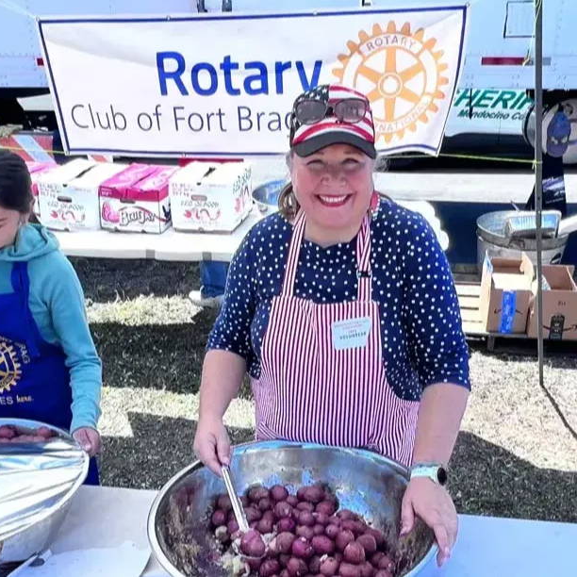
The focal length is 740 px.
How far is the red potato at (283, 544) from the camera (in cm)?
143.6
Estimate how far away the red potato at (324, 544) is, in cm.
142.3
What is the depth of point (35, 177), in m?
4.285
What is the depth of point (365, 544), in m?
1.430
